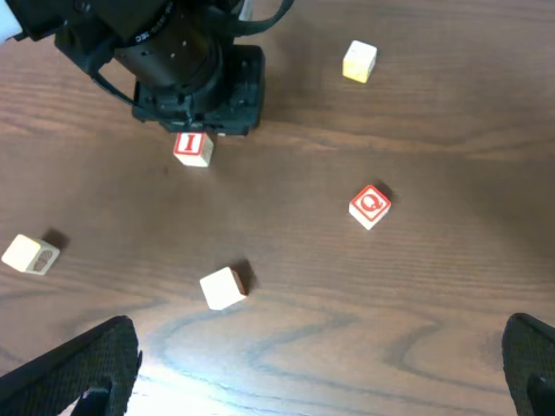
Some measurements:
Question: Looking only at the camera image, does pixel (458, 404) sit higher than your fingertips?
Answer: No.

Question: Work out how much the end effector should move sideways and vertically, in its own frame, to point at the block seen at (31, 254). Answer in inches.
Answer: The alignment correction needed for the block seen at (31, 254) in the end effector's frame is 11.3 inches left and 5.1 inches down.

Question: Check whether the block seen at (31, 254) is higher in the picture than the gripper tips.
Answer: Yes.

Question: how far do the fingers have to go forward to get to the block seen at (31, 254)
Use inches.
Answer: Around 9.8 inches to go.

